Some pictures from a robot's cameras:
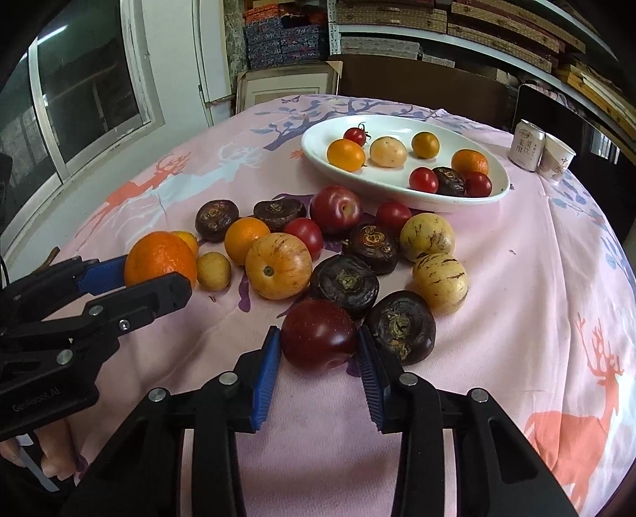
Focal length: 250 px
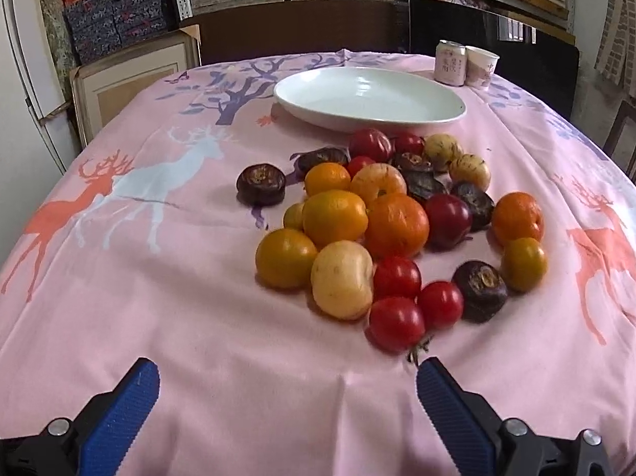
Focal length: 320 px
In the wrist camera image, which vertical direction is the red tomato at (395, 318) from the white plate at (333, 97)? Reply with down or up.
Down
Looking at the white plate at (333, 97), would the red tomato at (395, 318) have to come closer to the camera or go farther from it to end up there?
Farther
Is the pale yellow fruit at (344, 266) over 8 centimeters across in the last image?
No
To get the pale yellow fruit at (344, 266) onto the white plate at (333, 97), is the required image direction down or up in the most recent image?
Up
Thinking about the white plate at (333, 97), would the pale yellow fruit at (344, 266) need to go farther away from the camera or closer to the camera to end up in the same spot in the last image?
Farther
